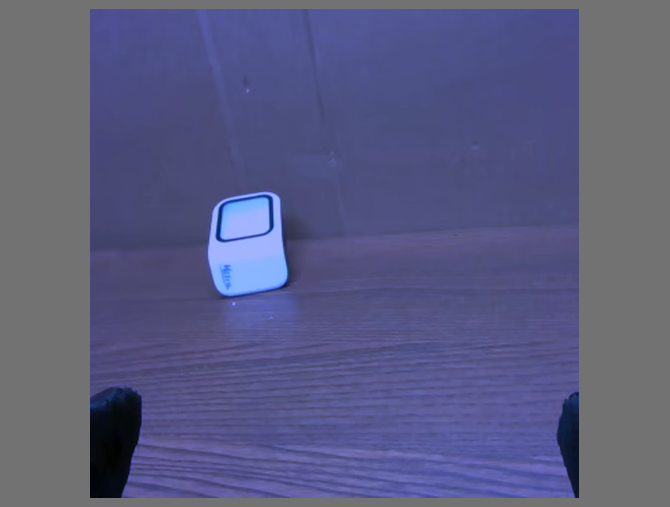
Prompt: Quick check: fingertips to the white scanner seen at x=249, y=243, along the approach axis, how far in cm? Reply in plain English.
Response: The axial distance from the jaws to the white scanner seen at x=249, y=243 is 39.2 cm.

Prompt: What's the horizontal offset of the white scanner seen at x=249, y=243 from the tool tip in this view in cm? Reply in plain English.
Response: With respect to the gripper tips, the lateral displacement of the white scanner seen at x=249, y=243 is 11.9 cm to the left.

